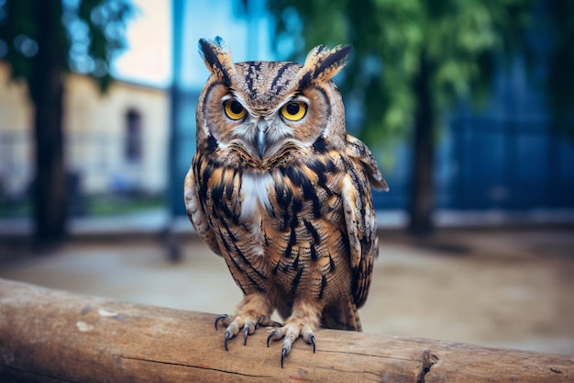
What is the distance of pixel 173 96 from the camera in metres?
5.91

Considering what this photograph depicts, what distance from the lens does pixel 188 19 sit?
536 cm

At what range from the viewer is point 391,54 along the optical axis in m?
4.96

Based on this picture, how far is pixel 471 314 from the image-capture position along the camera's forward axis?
3584 millimetres

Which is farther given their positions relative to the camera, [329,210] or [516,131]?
[516,131]

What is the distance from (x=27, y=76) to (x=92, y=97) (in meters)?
7.96

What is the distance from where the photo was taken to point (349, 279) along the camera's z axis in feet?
4.89

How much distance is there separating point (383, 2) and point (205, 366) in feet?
13.2

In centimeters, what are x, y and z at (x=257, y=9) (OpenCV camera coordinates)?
(-29, -174, 463)

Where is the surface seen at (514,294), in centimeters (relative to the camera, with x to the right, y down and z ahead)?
(197, 89, 418)

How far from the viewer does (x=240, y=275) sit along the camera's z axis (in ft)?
4.87

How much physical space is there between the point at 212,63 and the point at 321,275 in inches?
25.4

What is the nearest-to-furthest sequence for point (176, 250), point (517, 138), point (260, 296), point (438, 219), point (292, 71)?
point (292, 71) → point (260, 296) → point (176, 250) → point (438, 219) → point (517, 138)

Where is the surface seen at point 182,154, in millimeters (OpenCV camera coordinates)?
(-1306, -456, 6020)

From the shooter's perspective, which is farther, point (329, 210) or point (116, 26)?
point (116, 26)

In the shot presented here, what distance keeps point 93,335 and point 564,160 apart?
10966mm

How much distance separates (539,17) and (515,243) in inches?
127

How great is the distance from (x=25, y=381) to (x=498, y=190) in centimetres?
964

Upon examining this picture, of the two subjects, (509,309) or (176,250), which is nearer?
(509,309)

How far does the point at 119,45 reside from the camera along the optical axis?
5.82 metres

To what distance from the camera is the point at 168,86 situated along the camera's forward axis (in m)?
6.23

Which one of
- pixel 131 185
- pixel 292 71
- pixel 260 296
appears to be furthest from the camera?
pixel 131 185

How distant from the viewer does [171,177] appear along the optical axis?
19.6 feet
